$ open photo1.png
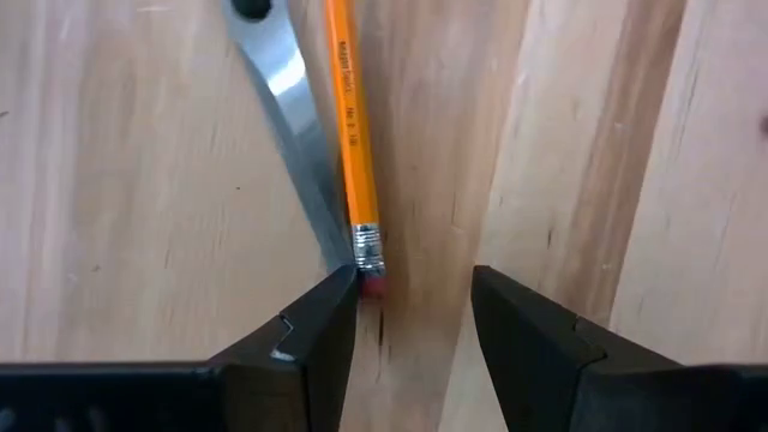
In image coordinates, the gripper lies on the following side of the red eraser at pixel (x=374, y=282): right.
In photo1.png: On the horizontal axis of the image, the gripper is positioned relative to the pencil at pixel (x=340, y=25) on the right.
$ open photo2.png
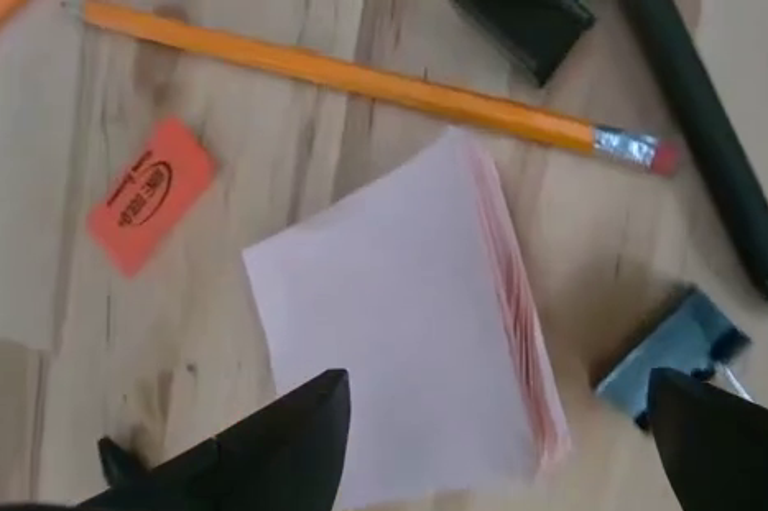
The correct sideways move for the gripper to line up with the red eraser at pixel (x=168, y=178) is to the left.
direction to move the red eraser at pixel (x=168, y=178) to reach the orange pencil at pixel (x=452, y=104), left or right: right
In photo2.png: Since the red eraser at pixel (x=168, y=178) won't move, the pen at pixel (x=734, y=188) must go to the left in the image to meet it.
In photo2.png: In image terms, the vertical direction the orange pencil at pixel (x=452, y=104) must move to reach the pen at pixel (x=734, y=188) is down.
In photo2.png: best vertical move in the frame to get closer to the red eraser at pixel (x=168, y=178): up
